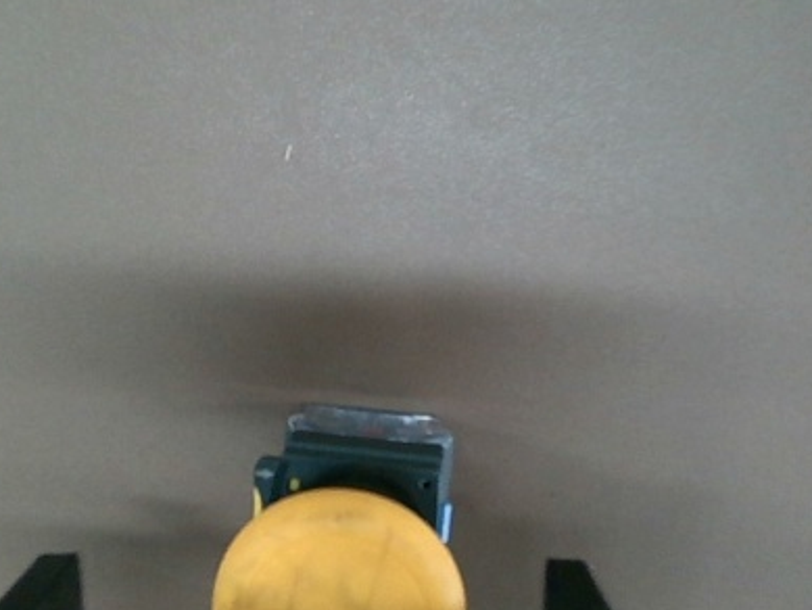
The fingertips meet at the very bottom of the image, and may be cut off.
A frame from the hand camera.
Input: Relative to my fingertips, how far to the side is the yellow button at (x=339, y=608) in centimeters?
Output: Taken left-right from the claw, the yellow button at (x=339, y=608) is located 0.5 cm to the right.
